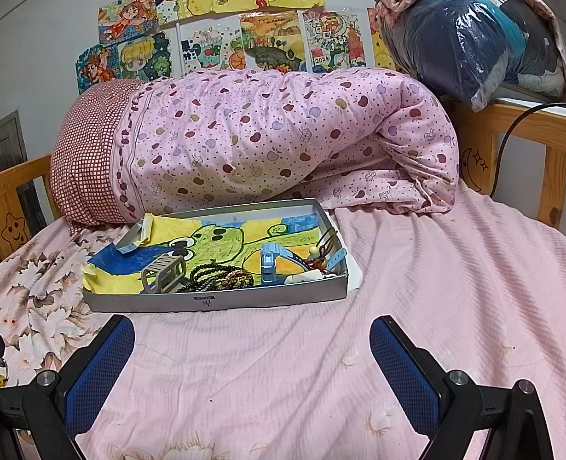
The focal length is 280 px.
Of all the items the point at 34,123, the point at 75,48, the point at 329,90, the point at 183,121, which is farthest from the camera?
the point at 34,123

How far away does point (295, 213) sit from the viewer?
520 mm

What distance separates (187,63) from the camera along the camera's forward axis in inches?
39.95

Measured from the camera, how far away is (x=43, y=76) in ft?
2.918

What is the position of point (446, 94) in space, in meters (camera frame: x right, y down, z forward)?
(0.362, -0.291, 0.490)

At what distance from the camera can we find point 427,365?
0.073m

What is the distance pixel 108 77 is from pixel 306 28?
0.914 meters

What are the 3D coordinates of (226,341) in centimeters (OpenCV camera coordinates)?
(-5.6, 11.3, 26.8)

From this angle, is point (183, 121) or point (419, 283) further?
point (183, 121)

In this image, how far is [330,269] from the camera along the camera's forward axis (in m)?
0.337

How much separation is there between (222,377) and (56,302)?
306 millimetres

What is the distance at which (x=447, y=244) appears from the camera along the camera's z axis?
0.356 m

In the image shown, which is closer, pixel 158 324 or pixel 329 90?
pixel 158 324

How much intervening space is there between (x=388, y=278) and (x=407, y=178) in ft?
0.876

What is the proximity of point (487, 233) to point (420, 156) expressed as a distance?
0.183 meters

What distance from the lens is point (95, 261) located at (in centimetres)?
35.1

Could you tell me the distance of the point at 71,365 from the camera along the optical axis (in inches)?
2.37

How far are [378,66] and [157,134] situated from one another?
1.074 m

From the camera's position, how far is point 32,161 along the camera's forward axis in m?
0.526

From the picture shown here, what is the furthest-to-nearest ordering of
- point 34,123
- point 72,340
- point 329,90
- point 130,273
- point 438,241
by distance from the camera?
point 34,123
point 329,90
point 130,273
point 438,241
point 72,340

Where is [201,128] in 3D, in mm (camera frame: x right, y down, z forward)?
(-147, -190, 485)

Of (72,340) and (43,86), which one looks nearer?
(72,340)

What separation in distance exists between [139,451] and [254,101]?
54.0 centimetres
